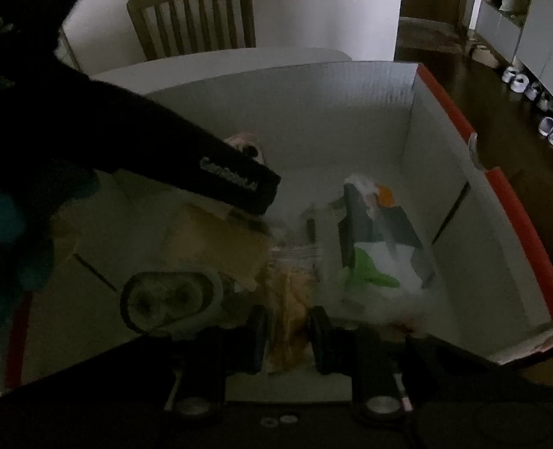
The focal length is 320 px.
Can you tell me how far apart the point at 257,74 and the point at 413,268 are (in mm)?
168

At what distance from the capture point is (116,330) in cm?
22.3

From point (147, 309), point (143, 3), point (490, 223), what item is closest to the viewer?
point (490, 223)

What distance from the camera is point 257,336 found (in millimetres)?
103

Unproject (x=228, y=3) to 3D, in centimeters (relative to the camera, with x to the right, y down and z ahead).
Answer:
(-16.6, -72.8, 87.0)

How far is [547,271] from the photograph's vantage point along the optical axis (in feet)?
0.361

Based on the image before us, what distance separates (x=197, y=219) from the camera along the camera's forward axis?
0.210 m

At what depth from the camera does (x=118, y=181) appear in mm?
274

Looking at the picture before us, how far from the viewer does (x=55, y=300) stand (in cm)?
16.0

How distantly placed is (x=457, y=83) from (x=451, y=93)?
151 mm

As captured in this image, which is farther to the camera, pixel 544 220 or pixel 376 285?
pixel 544 220

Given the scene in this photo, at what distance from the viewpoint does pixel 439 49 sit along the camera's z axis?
1.886 meters

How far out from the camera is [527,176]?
25.9 cm

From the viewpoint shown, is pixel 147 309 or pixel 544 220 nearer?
pixel 147 309

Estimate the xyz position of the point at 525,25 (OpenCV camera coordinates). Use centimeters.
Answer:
(159.0, -134.8, 131.6)

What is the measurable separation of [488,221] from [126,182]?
29.1 cm

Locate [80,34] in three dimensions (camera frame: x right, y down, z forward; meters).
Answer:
(-0.786, -0.764, 0.941)

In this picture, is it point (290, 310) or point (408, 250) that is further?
point (408, 250)

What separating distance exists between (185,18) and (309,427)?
4.015 ft

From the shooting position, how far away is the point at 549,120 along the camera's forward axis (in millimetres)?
1295

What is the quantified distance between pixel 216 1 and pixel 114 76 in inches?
25.21

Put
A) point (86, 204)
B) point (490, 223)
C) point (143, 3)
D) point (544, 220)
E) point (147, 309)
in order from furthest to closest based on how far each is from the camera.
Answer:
point (143, 3)
point (544, 220)
point (86, 204)
point (147, 309)
point (490, 223)

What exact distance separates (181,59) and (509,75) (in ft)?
7.102
